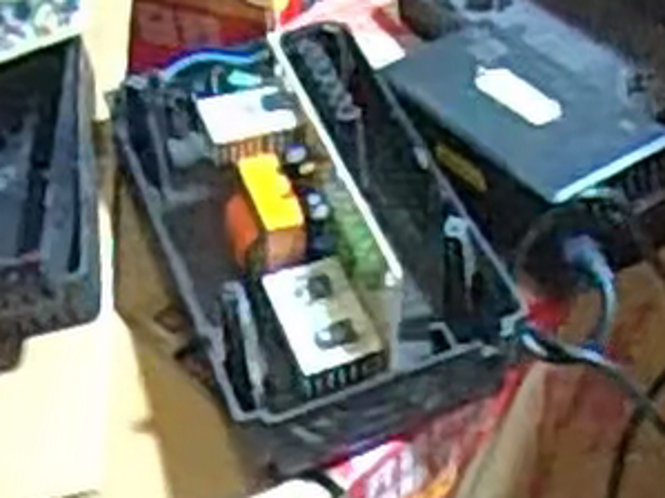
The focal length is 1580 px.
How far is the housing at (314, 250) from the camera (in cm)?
69.9
